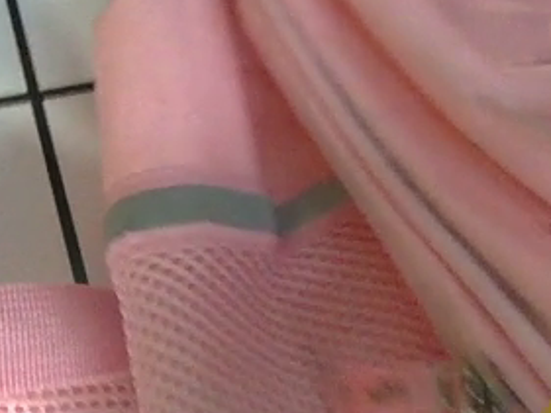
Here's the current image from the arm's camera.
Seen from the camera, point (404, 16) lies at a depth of 0.197 meters.
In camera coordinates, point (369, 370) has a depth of 0.174 meters.
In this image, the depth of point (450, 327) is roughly 0.172 meters.
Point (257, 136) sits 0.194 meters from the camera.
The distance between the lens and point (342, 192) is 0.191 meters.
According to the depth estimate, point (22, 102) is 0.239 meters from the camera.
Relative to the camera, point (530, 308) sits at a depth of 0.171 meters.
